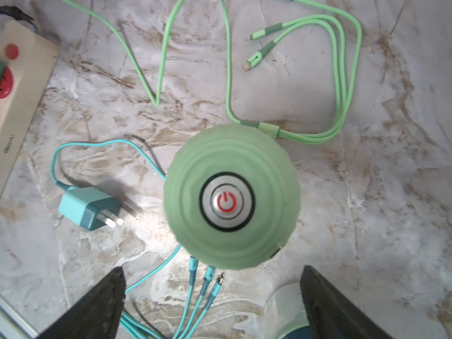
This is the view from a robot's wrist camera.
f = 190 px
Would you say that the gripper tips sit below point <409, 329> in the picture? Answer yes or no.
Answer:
No
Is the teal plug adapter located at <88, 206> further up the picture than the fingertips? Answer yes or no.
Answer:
Yes
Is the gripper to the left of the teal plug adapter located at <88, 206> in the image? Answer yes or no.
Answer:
No
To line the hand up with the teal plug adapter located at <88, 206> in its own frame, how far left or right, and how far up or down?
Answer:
0.128 meters to the left and 0.031 meters down
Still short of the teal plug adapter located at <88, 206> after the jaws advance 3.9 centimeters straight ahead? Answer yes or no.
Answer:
Yes
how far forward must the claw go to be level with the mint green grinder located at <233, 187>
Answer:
0.020 meters
